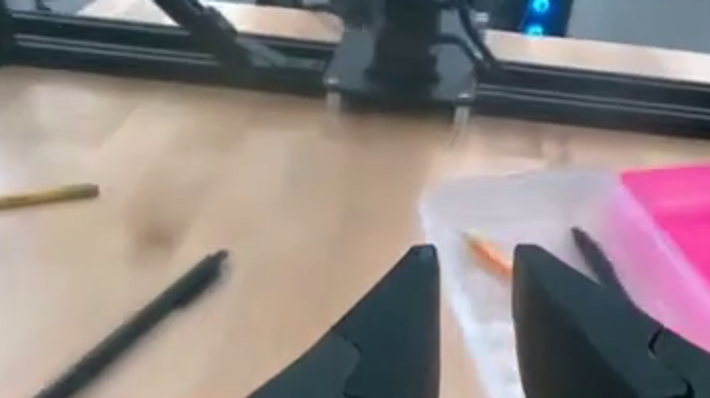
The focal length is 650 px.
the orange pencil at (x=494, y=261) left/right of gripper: Right
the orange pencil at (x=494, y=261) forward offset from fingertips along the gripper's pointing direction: 253 millimetres
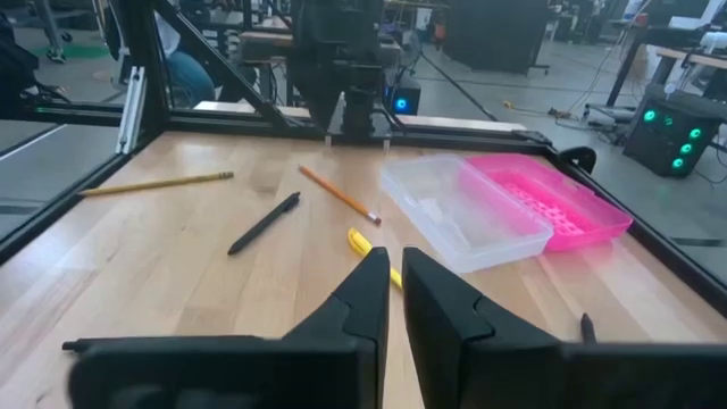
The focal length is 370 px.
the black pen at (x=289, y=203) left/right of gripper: Left
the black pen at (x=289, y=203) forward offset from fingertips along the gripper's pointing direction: 343 millimetres
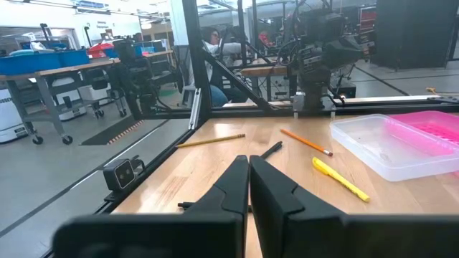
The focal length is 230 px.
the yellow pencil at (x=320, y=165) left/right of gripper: Right
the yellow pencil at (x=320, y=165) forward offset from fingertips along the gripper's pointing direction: 284 millimetres
